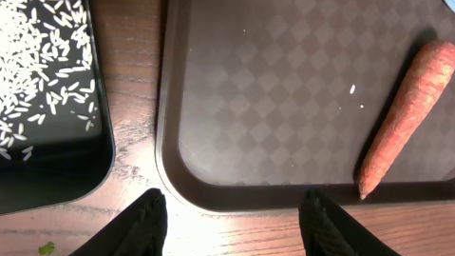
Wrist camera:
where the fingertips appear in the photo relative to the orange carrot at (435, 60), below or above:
below
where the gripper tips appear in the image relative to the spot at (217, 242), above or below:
above
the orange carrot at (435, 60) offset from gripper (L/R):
6 in to the right
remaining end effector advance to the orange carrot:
5 in
